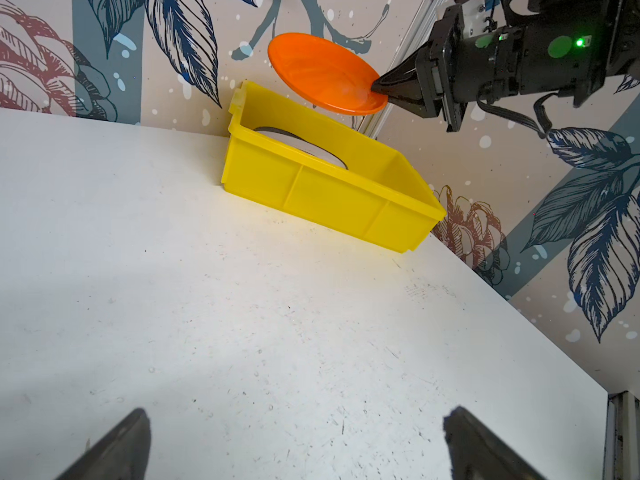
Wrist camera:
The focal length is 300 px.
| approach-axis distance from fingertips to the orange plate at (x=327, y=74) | 0.351 meters |
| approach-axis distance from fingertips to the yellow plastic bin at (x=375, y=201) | 0.387 meters |
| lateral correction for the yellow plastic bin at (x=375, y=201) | right |
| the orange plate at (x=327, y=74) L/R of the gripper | right |
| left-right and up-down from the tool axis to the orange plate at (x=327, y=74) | right: 0.037 meters / up: 0.101 meters |
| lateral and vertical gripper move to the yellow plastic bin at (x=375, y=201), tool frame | right: 0.122 meters / down: 0.060 meters |
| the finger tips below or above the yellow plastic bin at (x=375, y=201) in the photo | below |
